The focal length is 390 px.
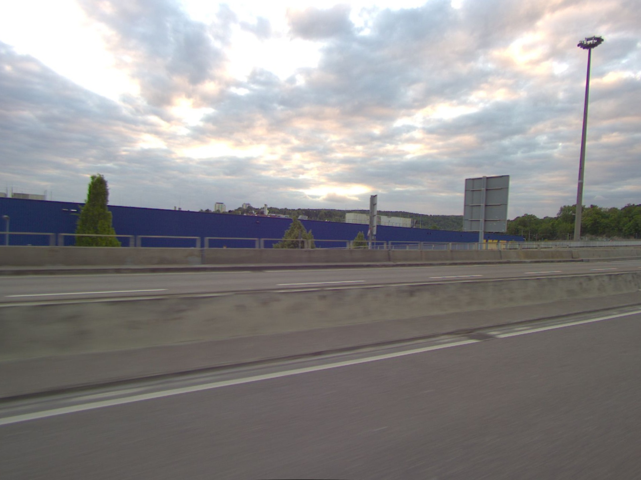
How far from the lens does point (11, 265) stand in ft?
37.2

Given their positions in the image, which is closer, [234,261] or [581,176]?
[234,261]

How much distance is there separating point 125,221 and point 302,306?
48.1m

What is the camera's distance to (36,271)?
11194mm

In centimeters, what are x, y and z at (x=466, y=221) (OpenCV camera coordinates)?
(1019, -127, 2799)

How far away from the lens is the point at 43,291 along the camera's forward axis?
27.1 feet

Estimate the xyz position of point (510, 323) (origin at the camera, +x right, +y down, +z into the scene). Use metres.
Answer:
(3.55, 1.50, 7.53)

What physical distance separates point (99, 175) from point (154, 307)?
45.4 m

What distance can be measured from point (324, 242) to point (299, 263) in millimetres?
50709

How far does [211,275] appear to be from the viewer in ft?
42.8

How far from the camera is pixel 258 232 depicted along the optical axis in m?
59.3

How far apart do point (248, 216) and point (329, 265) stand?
4303 centimetres

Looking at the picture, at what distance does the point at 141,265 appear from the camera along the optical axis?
13.3 meters

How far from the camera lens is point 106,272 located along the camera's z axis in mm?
12131

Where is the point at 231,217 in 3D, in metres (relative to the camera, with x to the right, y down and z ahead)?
(-12.87, -3.16, 56.45)

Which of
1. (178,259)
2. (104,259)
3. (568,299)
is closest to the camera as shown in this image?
(568,299)

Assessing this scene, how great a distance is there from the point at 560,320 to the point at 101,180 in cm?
4576

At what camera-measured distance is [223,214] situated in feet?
183

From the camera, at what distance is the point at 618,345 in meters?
6.23

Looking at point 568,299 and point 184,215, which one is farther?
point 184,215

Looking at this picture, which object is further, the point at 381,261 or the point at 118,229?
the point at 118,229

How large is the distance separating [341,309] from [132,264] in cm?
954

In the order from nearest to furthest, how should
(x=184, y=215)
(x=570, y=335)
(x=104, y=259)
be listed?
(x=570, y=335) < (x=104, y=259) < (x=184, y=215)
